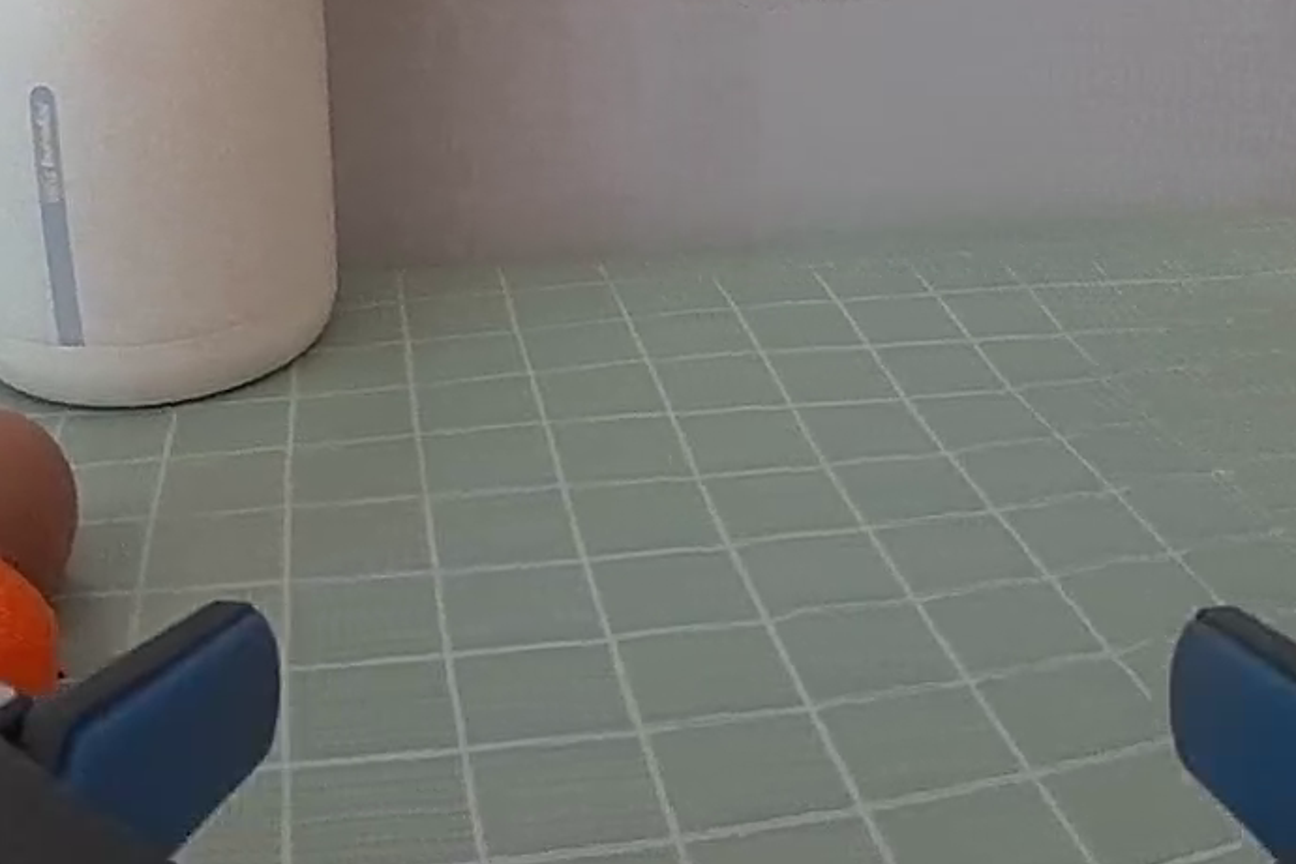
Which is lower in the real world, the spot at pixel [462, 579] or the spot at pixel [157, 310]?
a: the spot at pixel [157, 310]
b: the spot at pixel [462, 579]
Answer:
b: the spot at pixel [462, 579]
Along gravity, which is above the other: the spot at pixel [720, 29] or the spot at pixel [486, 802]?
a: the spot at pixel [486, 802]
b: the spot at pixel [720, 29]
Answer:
b: the spot at pixel [720, 29]
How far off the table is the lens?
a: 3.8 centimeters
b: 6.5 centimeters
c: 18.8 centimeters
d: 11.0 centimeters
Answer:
c: 18.8 centimeters
